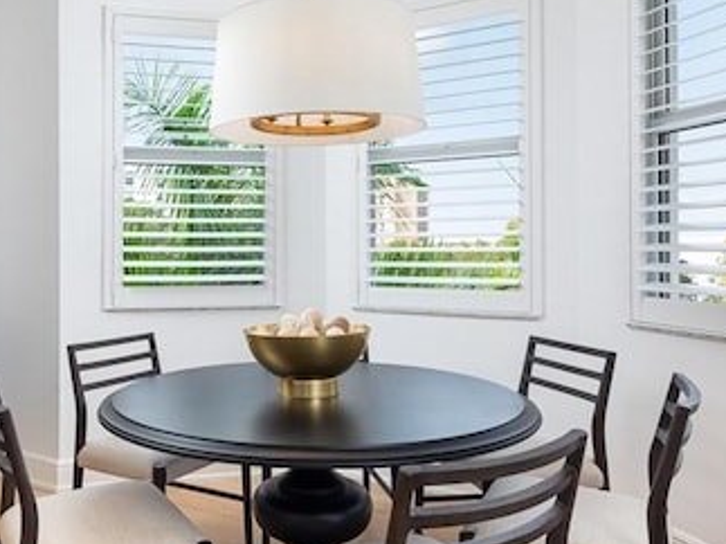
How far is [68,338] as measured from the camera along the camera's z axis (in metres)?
3.26

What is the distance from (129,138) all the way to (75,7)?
0.69 metres

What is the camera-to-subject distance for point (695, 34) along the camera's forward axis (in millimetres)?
2756

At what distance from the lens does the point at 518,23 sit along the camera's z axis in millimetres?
3378

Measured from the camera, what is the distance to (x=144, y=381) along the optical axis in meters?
2.20

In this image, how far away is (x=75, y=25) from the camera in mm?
3261

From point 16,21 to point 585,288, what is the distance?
10.1ft

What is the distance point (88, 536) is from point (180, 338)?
189 cm

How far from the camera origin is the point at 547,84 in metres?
3.34

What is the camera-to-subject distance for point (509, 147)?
342 centimetres

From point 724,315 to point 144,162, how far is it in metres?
2.58

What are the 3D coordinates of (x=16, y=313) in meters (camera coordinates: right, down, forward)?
(-1.82, 0.22, 3.38)

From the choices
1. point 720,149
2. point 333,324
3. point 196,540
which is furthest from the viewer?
point 720,149

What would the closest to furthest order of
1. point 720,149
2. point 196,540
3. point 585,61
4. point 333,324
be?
point 196,540 < point 333,324 < point 720,149 < point 585,61

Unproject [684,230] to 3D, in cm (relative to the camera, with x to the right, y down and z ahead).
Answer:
(114, -15, 279)

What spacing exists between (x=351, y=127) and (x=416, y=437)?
104cm

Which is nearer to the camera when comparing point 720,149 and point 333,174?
point 720,149

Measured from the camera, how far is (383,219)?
3.64m

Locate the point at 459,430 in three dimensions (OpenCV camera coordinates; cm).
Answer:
(22, 38, 172)

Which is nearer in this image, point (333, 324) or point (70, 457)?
point (333, 324)

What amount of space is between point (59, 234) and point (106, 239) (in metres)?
0.23

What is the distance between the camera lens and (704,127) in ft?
9.04

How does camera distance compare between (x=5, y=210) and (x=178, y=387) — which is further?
(x=5, y=210)
